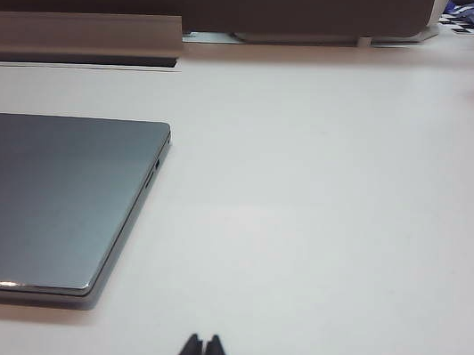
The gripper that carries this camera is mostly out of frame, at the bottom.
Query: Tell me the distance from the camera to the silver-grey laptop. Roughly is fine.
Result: about 13in
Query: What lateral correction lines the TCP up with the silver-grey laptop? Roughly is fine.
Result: 6in left
